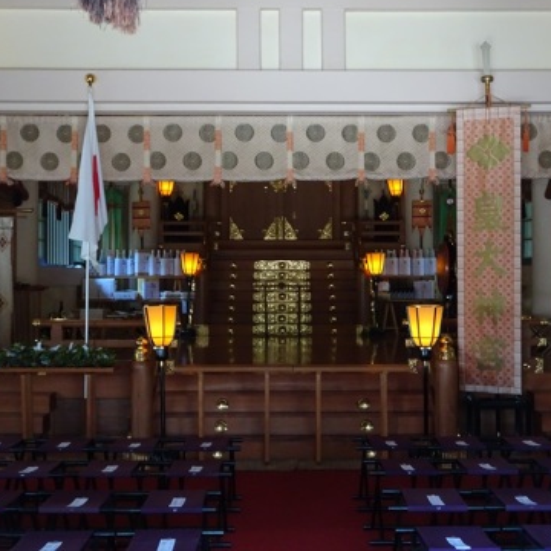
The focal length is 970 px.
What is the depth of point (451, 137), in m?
8.11
